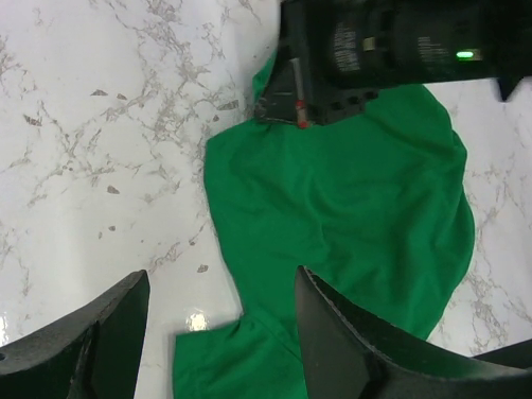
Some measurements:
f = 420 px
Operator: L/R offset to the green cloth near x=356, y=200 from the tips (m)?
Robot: Maybe 0.145 m right.
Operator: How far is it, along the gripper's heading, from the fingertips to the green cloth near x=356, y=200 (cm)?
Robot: About 22.7 cm, forward only.
